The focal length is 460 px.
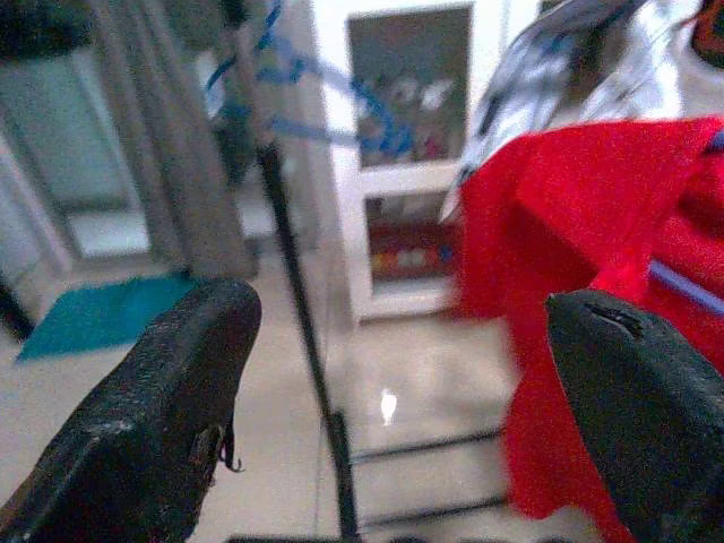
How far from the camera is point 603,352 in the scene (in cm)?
7.9

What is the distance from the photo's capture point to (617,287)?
0.262 meters

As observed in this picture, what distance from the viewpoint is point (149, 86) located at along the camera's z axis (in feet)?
3.390

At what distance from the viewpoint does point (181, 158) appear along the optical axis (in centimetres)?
113.7

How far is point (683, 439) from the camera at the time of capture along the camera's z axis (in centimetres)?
6.1

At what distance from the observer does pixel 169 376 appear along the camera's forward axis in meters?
0.065

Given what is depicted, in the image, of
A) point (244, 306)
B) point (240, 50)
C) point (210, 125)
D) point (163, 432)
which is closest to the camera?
point (163, 432)

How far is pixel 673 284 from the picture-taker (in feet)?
0.876

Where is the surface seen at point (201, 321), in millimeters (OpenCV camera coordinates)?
(-27, 8, 77)

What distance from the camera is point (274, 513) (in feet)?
2.759

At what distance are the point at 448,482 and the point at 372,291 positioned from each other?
0.481 metres

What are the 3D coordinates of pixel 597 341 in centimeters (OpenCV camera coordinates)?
(4.1, 1.2, 8.0)

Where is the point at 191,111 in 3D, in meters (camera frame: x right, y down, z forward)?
(-0.411, -0.390, 1.093)

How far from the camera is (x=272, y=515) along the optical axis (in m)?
0.837

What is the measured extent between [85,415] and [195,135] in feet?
3.872

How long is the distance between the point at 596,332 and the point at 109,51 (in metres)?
1.199

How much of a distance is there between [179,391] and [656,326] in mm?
77

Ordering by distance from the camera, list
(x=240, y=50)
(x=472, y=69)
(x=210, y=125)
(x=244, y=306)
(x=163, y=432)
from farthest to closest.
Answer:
(x=210, y=125), (x=472, y=69), (x=240, y=50), (x=244, y=306), (x=163, y=432)

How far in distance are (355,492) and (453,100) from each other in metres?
0.815

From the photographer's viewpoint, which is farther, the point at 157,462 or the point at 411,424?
the point at 411,424

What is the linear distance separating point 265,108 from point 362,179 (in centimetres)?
50.4

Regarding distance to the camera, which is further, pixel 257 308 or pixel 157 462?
pixel 257 308

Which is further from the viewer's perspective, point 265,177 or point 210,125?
point 210,125
